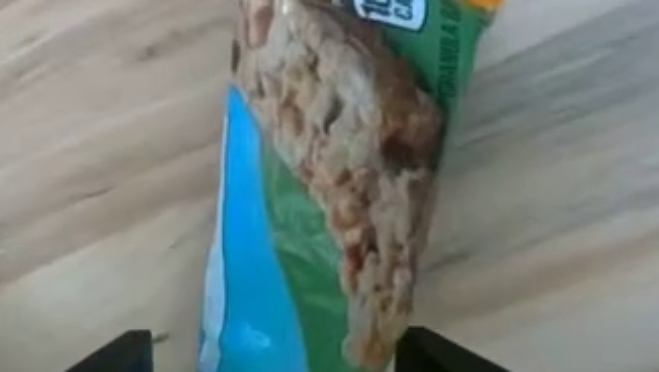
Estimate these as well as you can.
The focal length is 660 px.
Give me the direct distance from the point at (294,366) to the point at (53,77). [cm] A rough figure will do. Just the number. 6
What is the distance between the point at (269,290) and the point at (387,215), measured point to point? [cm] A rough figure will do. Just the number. 2
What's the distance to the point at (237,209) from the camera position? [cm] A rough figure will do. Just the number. 9
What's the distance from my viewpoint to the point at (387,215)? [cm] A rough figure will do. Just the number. 9
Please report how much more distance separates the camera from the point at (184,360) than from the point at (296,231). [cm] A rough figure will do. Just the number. 3
